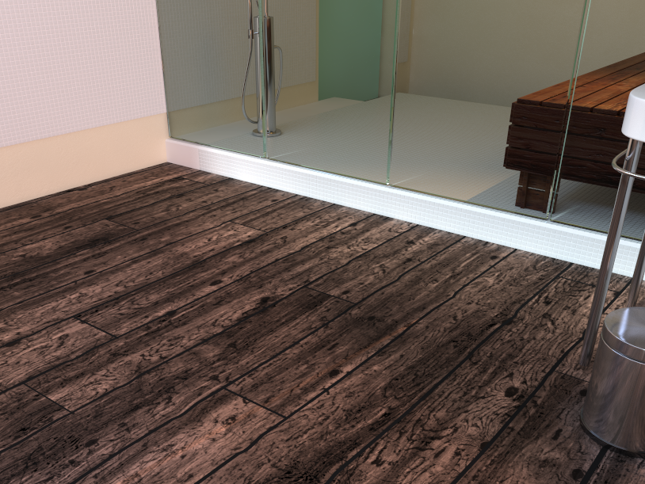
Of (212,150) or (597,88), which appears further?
(212,150)

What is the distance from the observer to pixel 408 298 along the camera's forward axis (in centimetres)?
228

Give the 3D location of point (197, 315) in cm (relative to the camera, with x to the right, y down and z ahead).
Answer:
(-38, 23, 216)

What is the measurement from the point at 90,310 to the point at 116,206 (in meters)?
0.98

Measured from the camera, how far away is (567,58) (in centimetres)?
235

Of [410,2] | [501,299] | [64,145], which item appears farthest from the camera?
[64,145]

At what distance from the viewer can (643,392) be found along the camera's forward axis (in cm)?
149

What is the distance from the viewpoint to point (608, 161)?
237cm

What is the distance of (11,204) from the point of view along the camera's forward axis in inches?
121

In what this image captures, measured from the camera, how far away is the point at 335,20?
2849 millimetres

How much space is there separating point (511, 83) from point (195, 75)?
1.61m

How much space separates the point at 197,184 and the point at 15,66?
0.93 metres

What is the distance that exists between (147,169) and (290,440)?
230 cm

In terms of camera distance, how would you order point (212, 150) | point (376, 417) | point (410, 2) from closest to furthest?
point (376, 417) < point (410, 2) < point (212, 150)

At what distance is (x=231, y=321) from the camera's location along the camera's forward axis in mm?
2125

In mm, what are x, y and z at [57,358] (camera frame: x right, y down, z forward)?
(-731, 321, 1921)

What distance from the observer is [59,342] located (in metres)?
2.00

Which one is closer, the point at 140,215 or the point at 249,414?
the point at 249,414

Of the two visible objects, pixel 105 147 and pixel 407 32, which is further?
pixel 105 147

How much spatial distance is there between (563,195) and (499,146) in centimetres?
29

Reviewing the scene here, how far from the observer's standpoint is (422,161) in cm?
281

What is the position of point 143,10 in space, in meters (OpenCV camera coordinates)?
(-0.85, -1.11, 3.38)

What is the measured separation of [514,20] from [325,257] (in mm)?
1044
